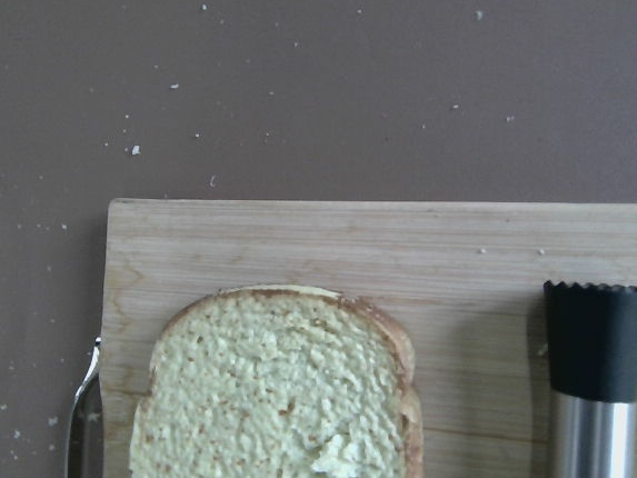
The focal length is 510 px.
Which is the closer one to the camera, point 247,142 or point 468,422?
point 468,422

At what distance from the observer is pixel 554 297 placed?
0.166 metres

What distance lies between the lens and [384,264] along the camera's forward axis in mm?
201

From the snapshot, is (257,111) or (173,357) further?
(257,111)

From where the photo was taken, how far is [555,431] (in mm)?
168

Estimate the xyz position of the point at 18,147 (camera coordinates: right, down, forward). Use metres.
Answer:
(-0.158, -0.048, 0.271)

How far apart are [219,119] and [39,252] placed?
0.117 metres

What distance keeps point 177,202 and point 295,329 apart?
0.081 m

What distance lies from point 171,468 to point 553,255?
16.4 cm

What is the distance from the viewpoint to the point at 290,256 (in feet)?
0.692

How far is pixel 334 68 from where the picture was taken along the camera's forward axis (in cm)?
23.2

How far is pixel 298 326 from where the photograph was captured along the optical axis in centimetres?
18.8

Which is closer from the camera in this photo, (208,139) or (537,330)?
(537,330)

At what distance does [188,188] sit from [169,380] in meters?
0.091

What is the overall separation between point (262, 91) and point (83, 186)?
4.07 inches

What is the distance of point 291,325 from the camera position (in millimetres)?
189

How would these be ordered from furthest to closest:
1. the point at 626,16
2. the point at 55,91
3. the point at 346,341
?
the point at 55,91, the point at 626,16, the point at 346,341

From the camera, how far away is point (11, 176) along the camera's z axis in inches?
10.64

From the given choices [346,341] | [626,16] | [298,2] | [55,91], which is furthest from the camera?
[55,91]

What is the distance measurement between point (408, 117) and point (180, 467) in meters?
0.169

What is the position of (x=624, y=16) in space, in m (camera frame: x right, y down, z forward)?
(0.122, -0.089, 0.204)

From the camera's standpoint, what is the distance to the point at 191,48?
0.819 feet

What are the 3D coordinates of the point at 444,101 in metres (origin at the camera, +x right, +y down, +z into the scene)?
(0.053, -0.058, 0.218)
